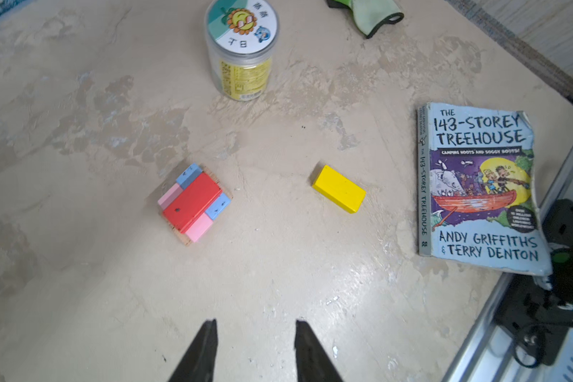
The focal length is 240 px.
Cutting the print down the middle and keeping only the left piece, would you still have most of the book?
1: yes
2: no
2

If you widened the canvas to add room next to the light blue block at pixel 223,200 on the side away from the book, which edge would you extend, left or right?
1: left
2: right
1

